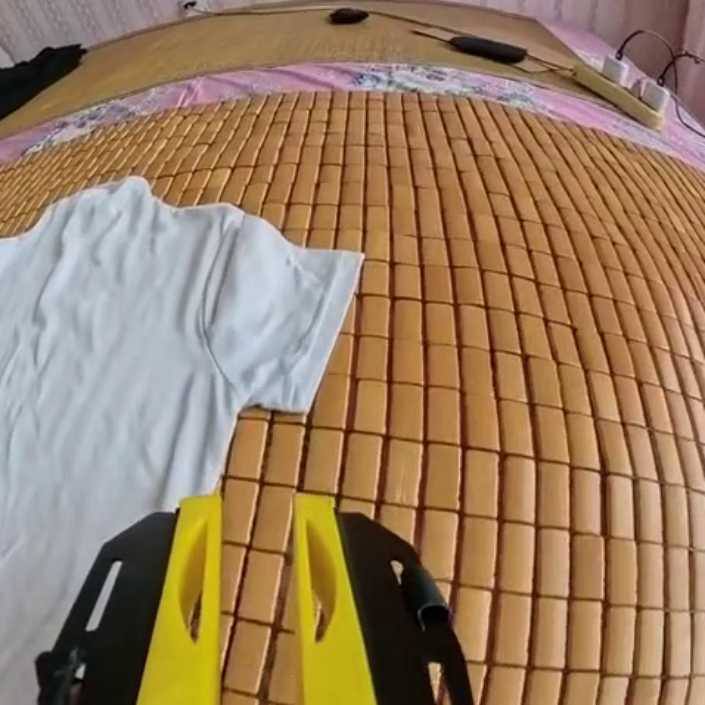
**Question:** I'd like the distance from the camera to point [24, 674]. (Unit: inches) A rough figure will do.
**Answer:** 6 in

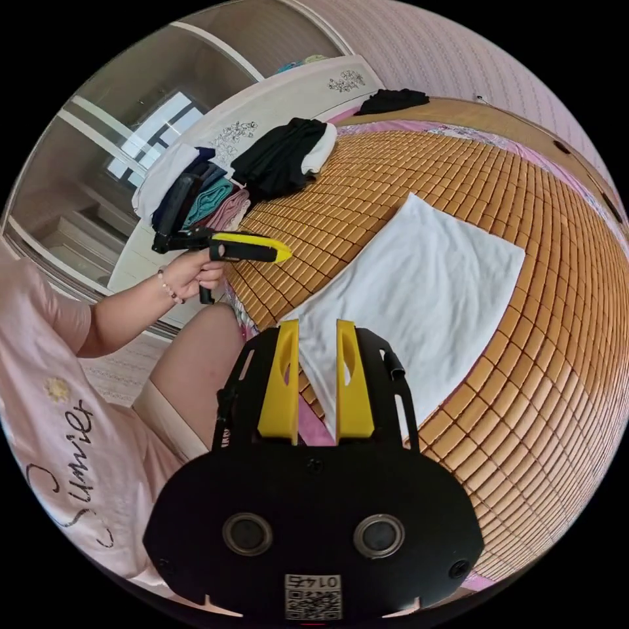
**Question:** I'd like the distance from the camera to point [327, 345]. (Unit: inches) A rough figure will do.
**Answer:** 10 in

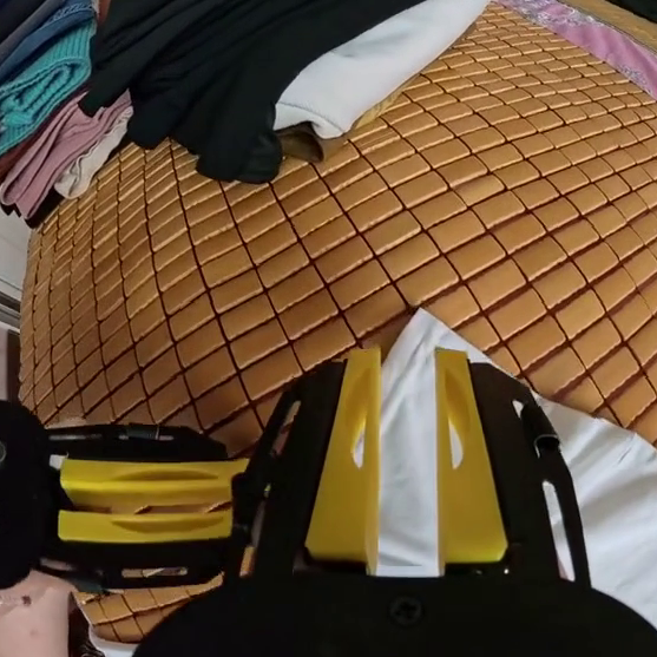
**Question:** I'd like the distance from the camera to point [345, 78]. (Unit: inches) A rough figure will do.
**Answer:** 8 in

